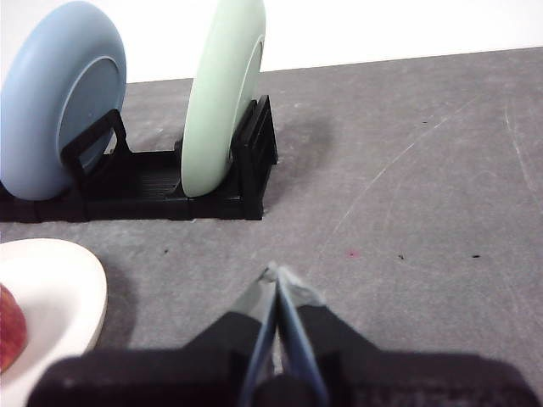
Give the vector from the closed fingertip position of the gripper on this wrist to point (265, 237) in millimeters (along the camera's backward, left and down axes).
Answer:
(-200, 11, 5)

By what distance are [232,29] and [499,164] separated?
0.284 m

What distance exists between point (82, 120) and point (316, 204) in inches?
9.43

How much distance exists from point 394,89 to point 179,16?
0.428 meters

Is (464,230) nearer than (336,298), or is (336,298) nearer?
(336,298)

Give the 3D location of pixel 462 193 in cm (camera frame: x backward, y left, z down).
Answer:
(-34.6, -16.6, -0.8)

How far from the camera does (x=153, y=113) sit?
0.632 metres

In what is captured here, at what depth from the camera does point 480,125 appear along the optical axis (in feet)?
1.470

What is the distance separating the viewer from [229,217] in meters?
0.361

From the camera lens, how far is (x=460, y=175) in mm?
370

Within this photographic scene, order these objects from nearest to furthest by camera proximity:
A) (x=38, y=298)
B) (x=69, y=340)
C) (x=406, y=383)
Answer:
(x=406, y=383) → (x=69, y=340) → (x=38, y=298)

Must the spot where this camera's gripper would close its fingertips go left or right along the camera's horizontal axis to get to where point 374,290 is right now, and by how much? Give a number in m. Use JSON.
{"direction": "right", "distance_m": 0.068}

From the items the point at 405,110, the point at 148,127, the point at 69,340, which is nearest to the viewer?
the point at 69,340

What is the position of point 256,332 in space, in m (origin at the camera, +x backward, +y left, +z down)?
(-0.086, 0.005, 0.029)

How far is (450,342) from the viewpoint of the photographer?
0.753 ft

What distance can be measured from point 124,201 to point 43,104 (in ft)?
0.359

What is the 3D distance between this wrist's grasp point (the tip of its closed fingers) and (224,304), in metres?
0.156

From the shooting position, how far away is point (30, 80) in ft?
0.947

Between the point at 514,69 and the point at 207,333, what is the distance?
65.9 cm

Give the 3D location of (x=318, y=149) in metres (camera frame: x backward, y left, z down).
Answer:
(-0.453, -0.048, -0.063)

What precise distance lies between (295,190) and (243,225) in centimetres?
7.1

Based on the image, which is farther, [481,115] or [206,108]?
[481,115]

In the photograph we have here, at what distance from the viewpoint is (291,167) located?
16.83 inches

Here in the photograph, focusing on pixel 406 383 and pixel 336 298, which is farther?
pixel 336 298

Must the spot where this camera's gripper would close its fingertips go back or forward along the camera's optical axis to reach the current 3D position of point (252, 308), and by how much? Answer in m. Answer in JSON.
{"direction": "back", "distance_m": 0.037}

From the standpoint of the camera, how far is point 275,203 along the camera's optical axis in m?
0.373

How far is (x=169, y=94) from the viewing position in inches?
27.42
